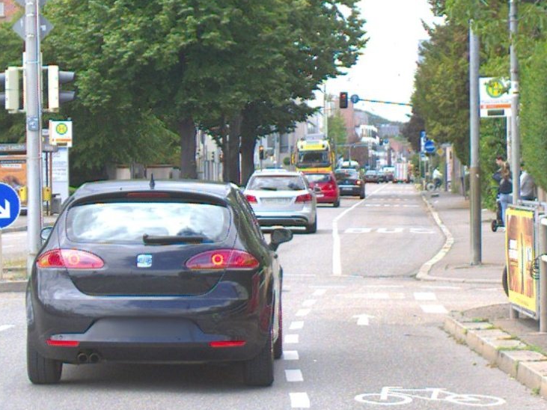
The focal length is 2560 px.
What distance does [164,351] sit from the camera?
55.2 ft

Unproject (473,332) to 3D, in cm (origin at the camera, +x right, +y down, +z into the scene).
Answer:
(183, 116, 2367)

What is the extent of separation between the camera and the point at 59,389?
17440 millimetres

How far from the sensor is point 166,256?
16968mm

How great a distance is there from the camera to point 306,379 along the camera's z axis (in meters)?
18.6

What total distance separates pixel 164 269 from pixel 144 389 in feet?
3.60

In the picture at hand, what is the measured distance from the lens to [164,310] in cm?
1680

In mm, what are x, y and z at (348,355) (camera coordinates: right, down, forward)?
(607, 1214, 20967)

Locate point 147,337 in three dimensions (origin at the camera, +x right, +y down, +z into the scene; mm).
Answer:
(-817, 854, 16661)

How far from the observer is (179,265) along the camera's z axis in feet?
55.5

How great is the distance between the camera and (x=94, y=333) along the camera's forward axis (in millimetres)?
16971

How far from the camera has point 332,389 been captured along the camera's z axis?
1776 centimetres

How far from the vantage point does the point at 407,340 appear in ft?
74.6
